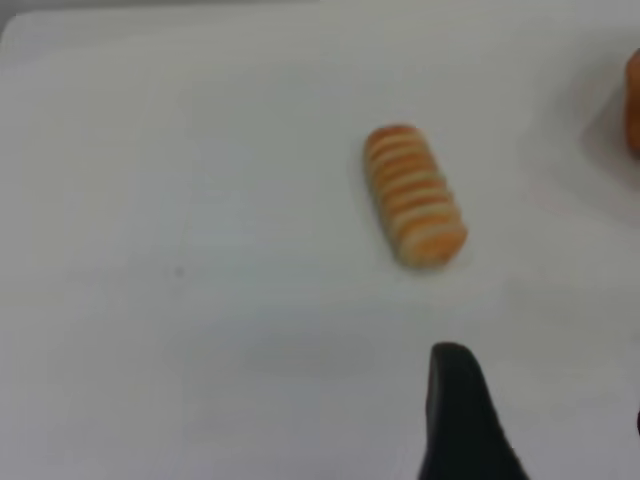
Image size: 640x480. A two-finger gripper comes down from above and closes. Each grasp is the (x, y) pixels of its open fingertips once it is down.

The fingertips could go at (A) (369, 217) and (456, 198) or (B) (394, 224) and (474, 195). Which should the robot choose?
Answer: A

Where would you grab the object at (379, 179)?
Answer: [[366, 217], [455, 192]]

